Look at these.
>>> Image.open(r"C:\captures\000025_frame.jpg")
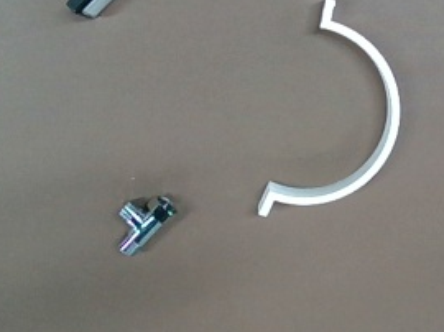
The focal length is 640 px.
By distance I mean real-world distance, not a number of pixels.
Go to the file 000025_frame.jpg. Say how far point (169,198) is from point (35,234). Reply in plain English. They're about 125 millimetres apart.
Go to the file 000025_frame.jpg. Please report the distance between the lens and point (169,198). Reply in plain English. Approximately 578 millimetres.
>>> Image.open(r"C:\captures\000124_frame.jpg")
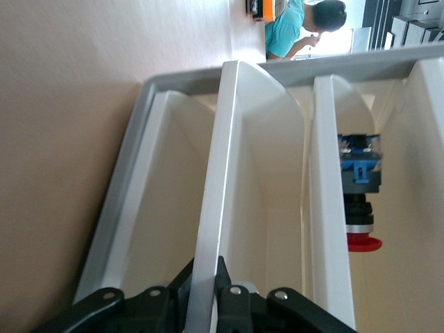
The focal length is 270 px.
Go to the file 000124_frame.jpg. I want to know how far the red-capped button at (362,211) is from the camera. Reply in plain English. 174 millimetres, roughly.
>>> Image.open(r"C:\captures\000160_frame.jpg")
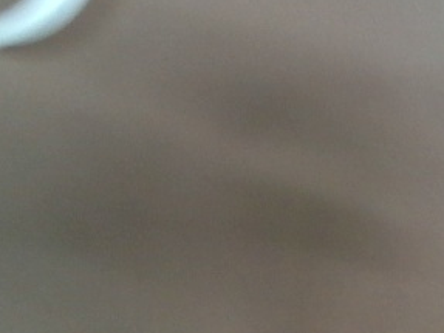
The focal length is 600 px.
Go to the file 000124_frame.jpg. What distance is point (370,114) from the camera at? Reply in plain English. Maybe 234 millimetres.
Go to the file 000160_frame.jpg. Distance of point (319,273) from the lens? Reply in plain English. Close to 337 millimetres.
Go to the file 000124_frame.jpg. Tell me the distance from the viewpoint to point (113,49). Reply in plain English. Approximately 198 millimetres.
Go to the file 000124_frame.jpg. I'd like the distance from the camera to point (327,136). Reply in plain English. The depth is 174 millimetres.
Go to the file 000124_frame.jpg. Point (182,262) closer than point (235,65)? No
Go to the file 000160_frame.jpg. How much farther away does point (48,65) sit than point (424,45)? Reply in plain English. I'd say 74 millimetres.
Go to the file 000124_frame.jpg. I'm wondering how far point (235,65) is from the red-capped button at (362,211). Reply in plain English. About 134 millimetres, straight-line.
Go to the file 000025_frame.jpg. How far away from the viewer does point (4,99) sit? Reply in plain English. Roughly 572 millimetres from the viewpoint.
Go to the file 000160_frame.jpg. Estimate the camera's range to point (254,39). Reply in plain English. The camera is 315 millimetres from point (254,39).
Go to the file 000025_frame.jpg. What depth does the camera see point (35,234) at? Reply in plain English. The camera is 595 millimetres from point (35,234).
